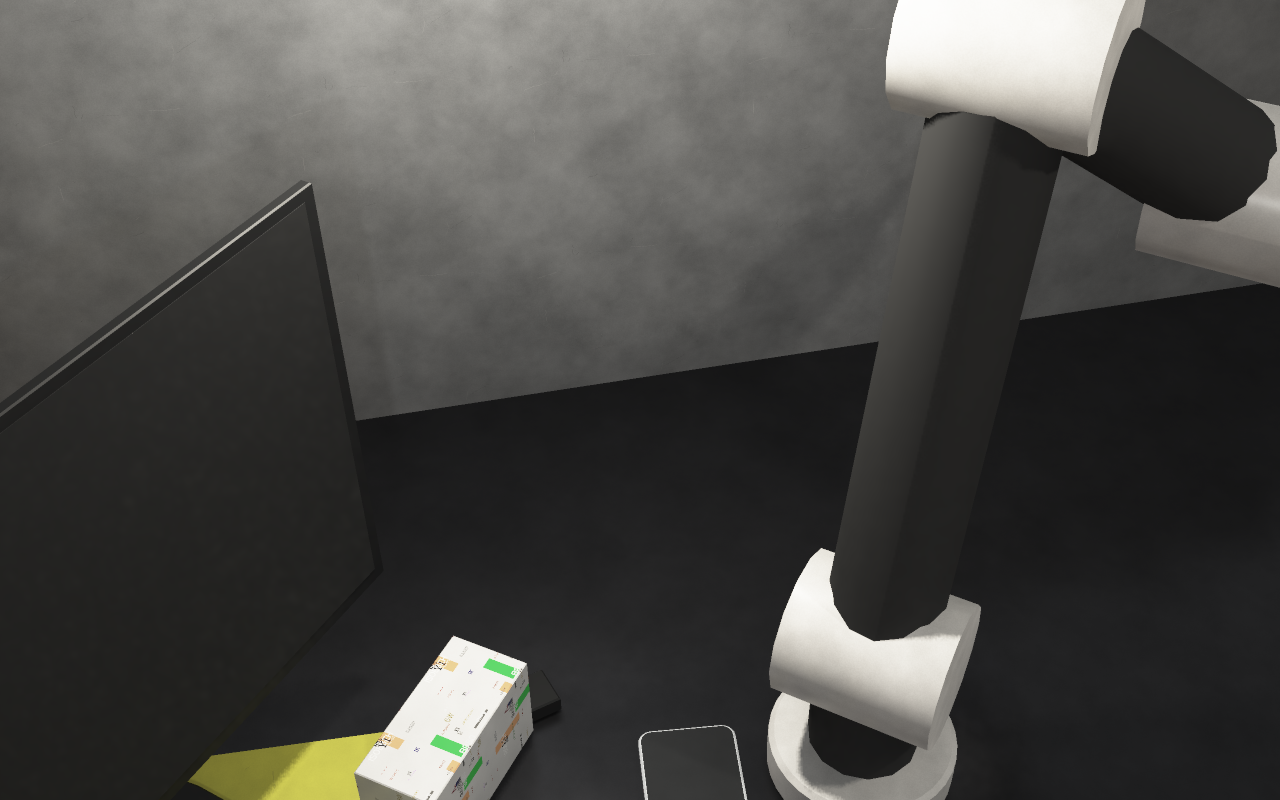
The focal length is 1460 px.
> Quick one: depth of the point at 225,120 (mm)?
It's roughly 1155 mm from the lens.
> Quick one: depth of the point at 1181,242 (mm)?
It's roughly 877 mm from the lens.
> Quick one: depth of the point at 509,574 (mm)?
It's roughly 1232 mm from the lens.
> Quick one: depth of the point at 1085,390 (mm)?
It's roughly 1404 mm from the lens.
